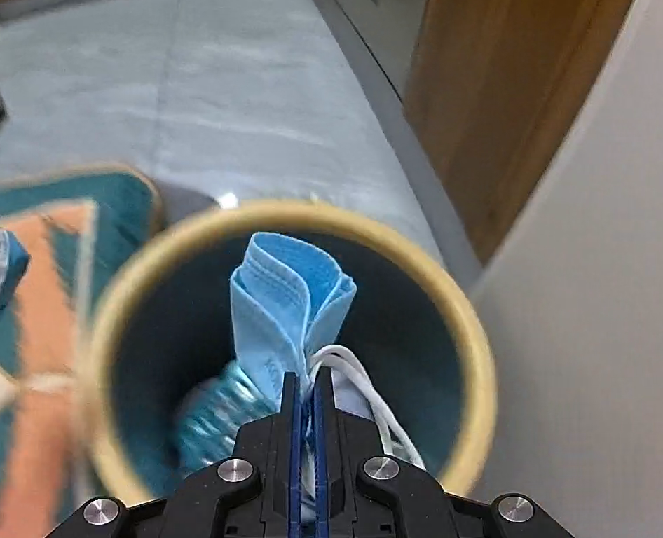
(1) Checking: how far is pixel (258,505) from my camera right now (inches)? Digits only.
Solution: 2.8
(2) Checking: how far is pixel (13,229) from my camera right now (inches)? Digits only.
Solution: 12.3
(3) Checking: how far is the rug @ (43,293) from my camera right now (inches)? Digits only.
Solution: 11.2
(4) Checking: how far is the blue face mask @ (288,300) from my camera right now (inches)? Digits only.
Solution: 5.3
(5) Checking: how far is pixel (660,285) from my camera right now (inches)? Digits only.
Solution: 6.4
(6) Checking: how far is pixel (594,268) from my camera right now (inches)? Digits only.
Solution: 8.2
